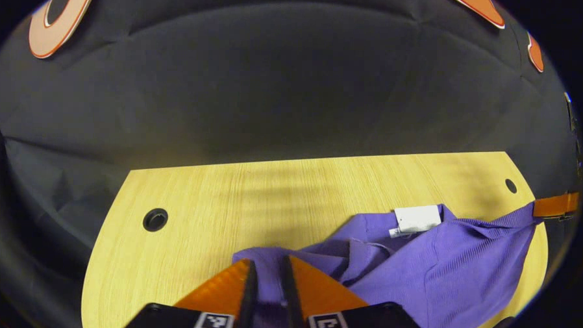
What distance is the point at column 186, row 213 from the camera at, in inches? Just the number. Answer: 13.0
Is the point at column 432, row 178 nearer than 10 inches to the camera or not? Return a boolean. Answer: False
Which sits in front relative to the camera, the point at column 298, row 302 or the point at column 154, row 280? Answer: point at column 298, row 302
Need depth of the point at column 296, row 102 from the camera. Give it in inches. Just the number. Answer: 12.1
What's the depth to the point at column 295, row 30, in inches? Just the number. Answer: 8.3
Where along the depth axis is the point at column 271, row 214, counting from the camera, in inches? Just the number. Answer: 13.0
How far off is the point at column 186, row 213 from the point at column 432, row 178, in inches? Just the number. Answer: 19.6
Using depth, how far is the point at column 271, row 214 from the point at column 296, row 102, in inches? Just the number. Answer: 8.1
